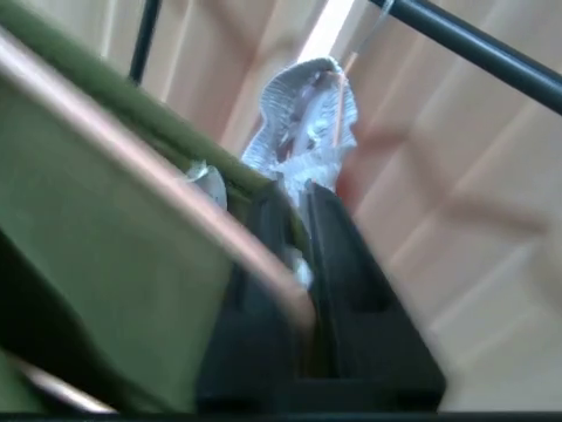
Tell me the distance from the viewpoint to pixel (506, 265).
0.568 m

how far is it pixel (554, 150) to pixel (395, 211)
0.219 m

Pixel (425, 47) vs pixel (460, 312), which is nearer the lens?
pixel (425, 47)

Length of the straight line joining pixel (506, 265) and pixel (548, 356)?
0.168 m

